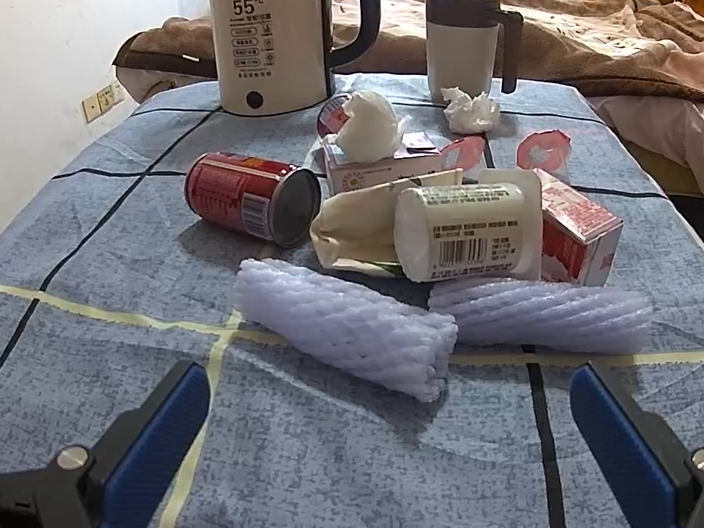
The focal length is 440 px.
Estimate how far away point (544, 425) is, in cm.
17.6
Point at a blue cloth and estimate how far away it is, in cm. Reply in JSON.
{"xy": [351, 524], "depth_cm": 14.3}
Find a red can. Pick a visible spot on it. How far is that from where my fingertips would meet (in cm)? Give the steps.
Where the fingertips would meet: at (386, 352), depth ≈ 13.1 cm
Red can: at (263, 198), depth ≈ 25.6 cm
Forward = object depth − fingertip depth = 25.6 − 13.1 = 12.5 cm
Right of the fingertips ≈ -7.3 cm
Down from the fingertips ≈ -5.7 cm
Distance = √(forward² + right² + down²) = √(12.5² + (-7.3)² + (-5.7)²) = 15.6 cm
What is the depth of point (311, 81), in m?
0.485
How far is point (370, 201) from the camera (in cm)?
24.6
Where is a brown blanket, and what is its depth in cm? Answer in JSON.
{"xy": [640, 61], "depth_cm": 79.5}
